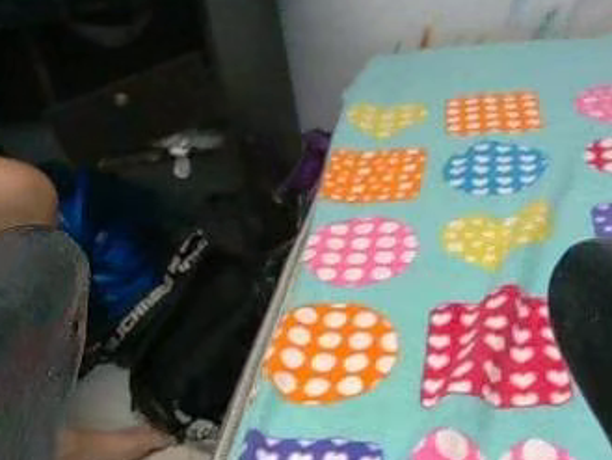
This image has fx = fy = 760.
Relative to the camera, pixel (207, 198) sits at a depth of 86.6 cm.
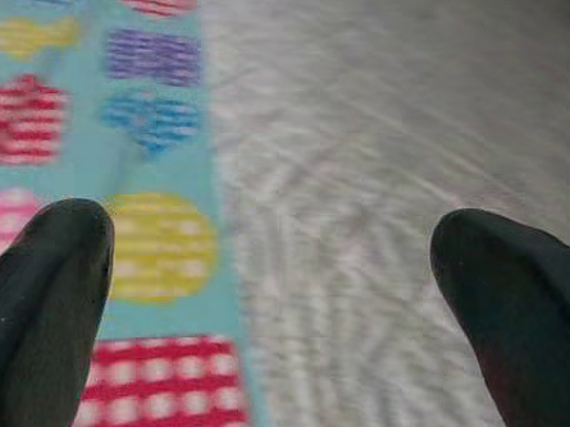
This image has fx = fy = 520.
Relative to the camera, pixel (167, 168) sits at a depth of 39.9 cm.
